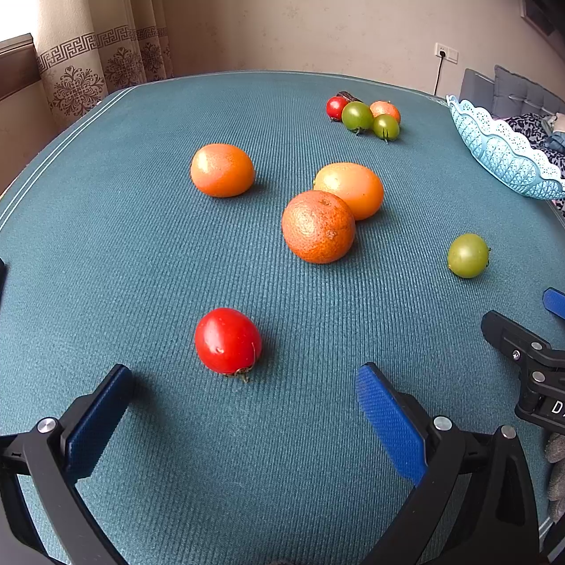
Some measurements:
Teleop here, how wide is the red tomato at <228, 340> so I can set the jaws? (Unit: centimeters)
around 2.8 centimeters
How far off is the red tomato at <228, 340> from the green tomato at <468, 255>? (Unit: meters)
around 0.147 meters
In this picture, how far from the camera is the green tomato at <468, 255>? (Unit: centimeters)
around 12.0 centimeters
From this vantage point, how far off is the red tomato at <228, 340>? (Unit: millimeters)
around 101 millimeters
